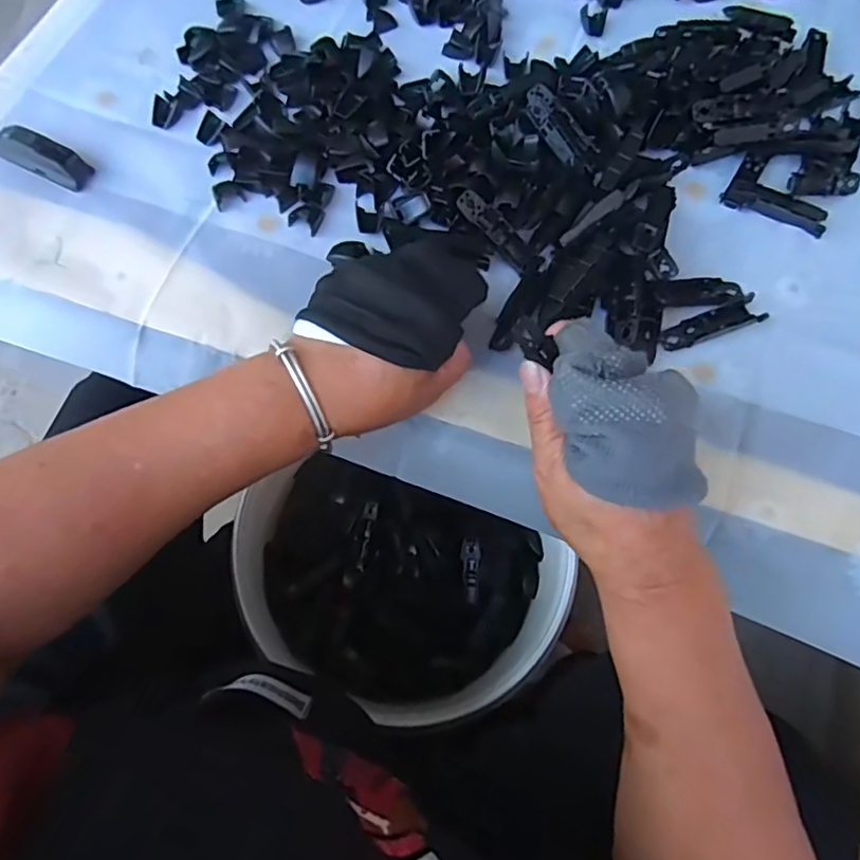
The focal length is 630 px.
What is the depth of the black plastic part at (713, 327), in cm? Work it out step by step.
Edges: (662, 349), (767, 313)
True size ~ 6.7 cm
Size in pixels = sqrt((767 - 662)**2 + (349 - 313)**2) = 111 px
Distance from the camera = focal length * true size / size in pixels = 630 * 6.7 / 111 = 38.0 cm
